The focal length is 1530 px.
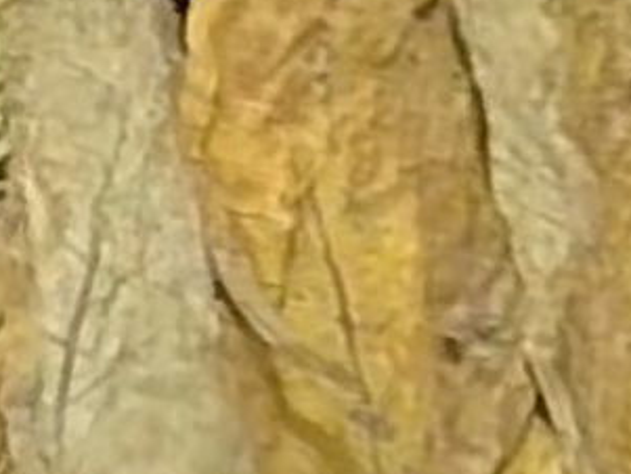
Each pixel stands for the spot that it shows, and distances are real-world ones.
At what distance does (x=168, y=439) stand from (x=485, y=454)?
0.118 m

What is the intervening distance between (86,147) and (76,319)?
0.246ft

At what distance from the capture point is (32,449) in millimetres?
575

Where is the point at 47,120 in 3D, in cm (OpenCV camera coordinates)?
(-11.2, -4.8, 62.8)

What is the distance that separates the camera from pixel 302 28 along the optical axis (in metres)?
0.654

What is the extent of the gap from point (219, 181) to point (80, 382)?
9.6cm

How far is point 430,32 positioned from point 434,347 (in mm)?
146

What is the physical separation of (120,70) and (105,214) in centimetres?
6.8

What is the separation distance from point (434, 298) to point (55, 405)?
0.523 ft

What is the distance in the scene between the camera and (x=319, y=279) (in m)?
0.610

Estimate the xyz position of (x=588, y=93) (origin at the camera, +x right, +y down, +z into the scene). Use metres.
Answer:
(0.116, -0.061, 0.656)

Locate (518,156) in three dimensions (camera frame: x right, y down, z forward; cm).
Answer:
(8.2, -3.3, 62.3)

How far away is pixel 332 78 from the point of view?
646 millimetres

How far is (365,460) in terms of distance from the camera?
0.595 meters

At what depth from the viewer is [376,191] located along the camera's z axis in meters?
0.631

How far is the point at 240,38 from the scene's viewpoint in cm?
64.5

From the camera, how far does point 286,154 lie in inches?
24.55

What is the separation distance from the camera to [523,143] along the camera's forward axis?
625mm
